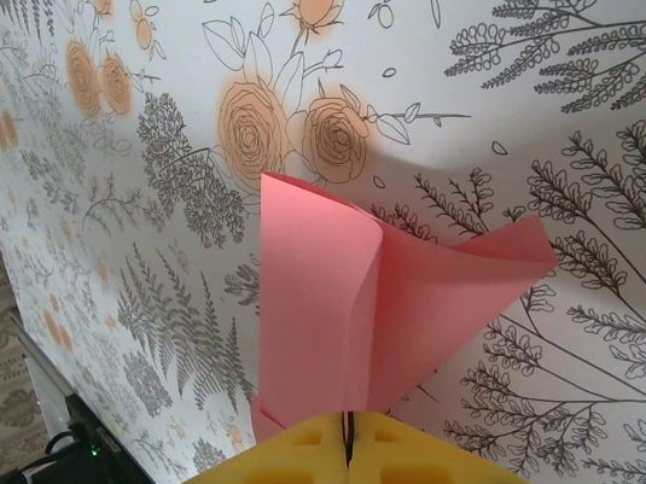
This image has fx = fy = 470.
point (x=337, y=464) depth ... 69 mm
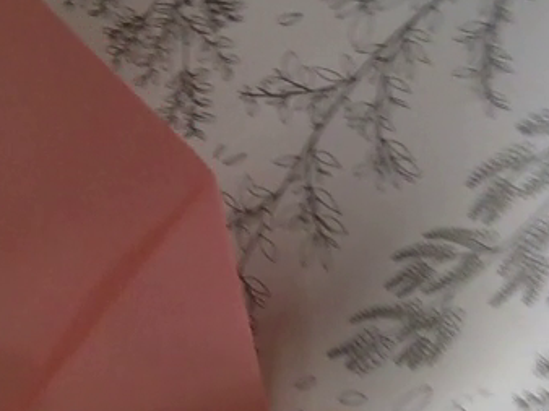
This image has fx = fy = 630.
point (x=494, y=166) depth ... 153 mm
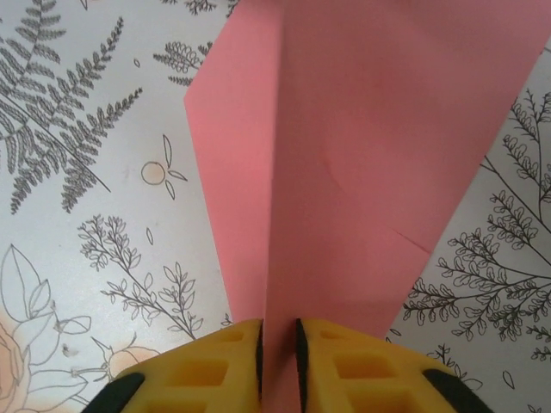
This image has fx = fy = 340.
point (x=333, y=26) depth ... 115 mm
